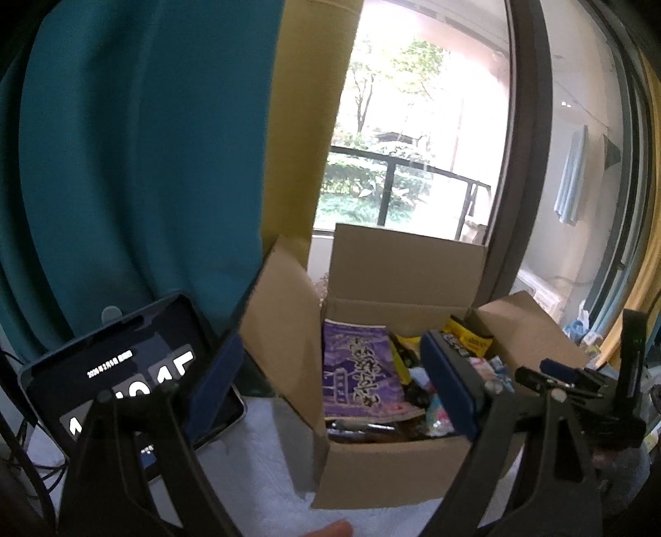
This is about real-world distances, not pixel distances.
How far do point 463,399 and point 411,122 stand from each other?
206.7cm

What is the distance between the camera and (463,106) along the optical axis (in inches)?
63.36

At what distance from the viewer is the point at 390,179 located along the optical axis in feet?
5.748

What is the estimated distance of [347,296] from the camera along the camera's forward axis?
379 mm

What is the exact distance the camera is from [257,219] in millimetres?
225

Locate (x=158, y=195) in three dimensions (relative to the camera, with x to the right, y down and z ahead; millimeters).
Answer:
(-146, -63, 176)

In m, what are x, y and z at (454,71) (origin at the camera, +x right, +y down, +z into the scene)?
(1.066, -1.656, 1.443)

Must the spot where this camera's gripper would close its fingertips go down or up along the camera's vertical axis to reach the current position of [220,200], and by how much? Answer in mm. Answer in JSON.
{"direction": "up", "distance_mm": 92}

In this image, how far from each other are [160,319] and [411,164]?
1922 millimetres

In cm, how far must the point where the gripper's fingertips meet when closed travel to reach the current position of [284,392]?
6.0

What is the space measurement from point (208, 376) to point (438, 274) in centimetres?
37.4

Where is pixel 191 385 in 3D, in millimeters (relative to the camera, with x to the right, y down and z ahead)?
(-46, 40, 70)

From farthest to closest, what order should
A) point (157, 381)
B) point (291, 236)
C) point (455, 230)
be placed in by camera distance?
1. point (455, 230)
2. point (291, 236)
3. point (157, 381)

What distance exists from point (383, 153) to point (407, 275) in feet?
5.235

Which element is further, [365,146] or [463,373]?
[365,146]

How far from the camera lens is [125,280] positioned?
0.199 m

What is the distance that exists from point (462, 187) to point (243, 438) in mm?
2230

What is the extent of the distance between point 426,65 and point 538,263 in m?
1.926

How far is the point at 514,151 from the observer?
318mm

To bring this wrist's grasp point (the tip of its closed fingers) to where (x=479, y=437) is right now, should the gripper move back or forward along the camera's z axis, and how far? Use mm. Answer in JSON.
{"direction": "back", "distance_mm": 81}

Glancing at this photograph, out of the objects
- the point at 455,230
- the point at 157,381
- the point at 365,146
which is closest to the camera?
the point at 157,381

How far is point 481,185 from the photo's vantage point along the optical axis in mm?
1834

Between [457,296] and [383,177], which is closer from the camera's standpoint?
[457,296]

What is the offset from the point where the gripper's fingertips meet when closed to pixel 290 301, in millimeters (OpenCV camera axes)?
(-36, -3, 110)

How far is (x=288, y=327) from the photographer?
0.209 m

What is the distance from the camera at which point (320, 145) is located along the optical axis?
0.242 m

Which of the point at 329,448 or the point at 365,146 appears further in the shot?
the point at 365,146
